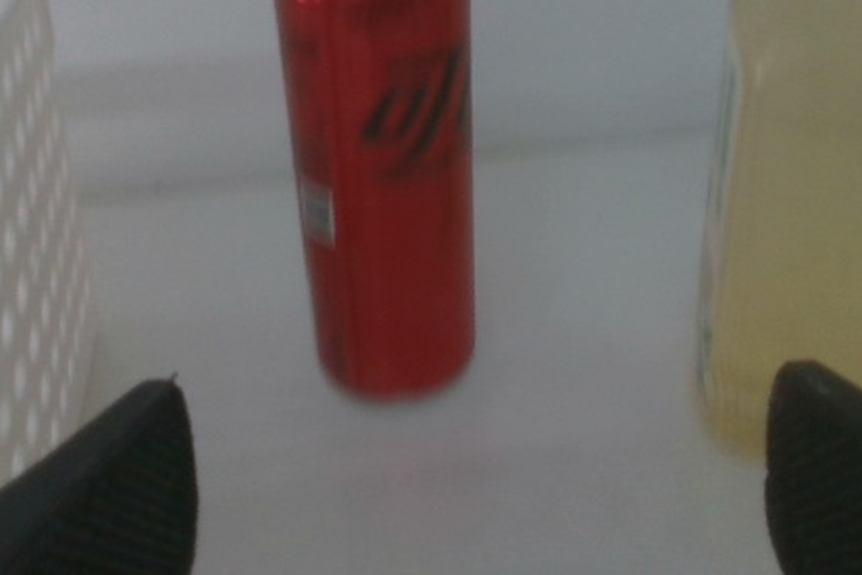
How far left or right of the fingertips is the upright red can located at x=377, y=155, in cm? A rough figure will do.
left by 2
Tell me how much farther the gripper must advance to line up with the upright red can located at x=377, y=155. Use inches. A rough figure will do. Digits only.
6
